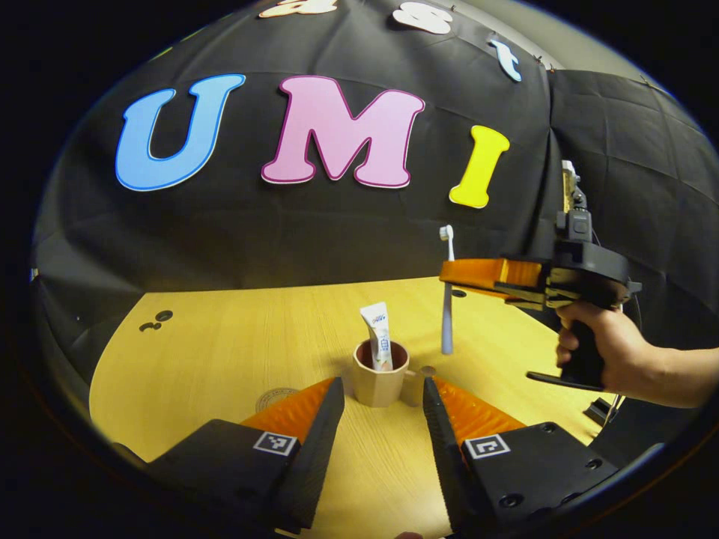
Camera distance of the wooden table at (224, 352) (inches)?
15.3 in.
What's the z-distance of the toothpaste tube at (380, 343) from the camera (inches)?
12.2 in.
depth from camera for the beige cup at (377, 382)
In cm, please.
28.5 cm.
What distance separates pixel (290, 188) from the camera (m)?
0.511 m.
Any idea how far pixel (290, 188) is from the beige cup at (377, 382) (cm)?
47.9 cm.
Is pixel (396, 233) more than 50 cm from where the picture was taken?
Yes.
